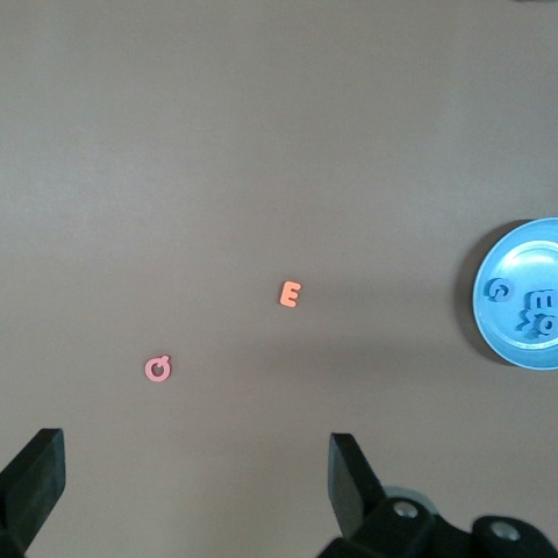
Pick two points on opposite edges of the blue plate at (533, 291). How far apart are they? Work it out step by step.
True size ≈ 19.4 cm
Edges: (533, 221), (533, 369)
Apparent size = 369 - 221 = 148 px
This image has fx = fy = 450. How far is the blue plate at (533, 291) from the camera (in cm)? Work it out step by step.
Depth = focal length · true size / apparent size = 450 · 19.4 / 148 = 59.0 cm
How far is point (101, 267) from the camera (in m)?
0.59
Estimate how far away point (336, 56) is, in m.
0.57
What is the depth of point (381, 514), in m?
0.10
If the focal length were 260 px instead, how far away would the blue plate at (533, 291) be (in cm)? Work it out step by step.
Depth = focal length · true size / apparent size = 260 · 19.4 / 148 = 34.1 cm
